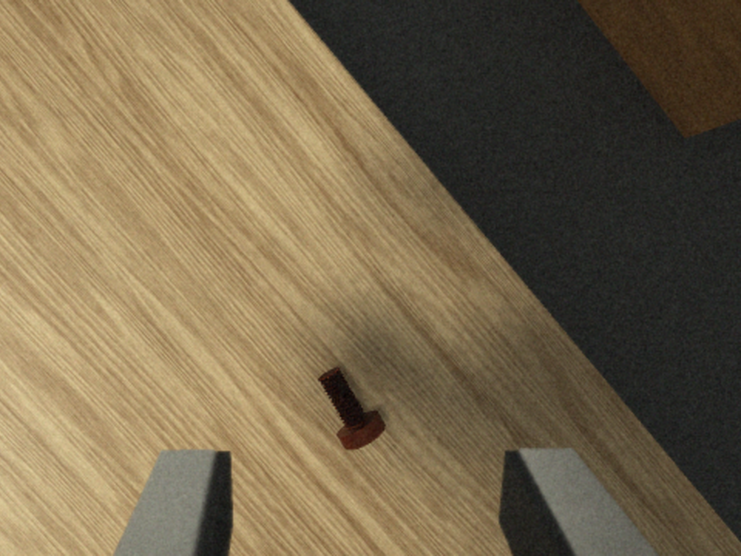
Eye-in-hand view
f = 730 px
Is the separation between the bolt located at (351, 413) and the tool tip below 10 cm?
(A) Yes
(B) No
(B) No
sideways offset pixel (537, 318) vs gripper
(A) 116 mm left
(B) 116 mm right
(B) 116 mm right
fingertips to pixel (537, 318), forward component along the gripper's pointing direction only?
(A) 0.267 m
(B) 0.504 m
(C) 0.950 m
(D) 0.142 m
(A) 0.267 m
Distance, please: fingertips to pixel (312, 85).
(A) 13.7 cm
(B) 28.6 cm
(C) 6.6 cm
(B) 28.6 cm
